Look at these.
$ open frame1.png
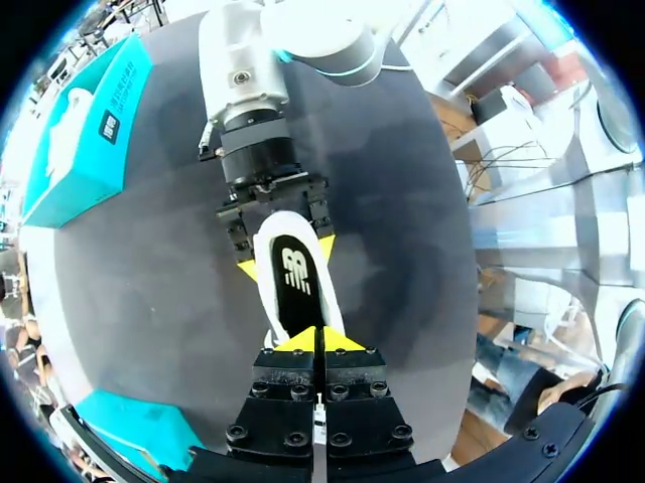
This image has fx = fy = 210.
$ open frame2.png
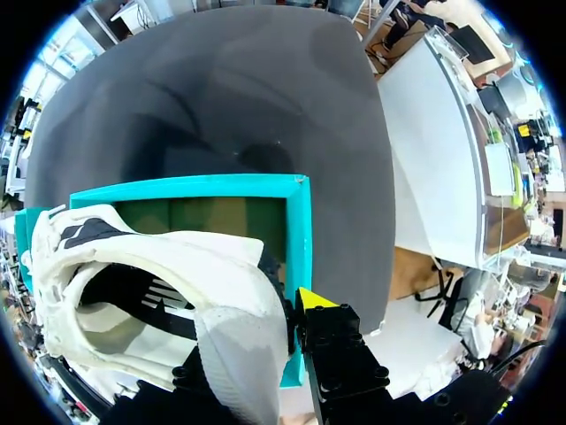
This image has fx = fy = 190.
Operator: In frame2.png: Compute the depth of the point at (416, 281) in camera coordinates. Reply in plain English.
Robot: Roughly 1.219 m.
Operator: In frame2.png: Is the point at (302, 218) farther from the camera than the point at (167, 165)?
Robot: no
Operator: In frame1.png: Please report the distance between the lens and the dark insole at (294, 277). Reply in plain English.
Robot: I'd say 0.260 m.
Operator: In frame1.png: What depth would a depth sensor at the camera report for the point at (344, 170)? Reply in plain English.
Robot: Roughly 0.314 m.
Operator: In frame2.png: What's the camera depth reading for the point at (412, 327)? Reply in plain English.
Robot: Looks like 0.994 m.
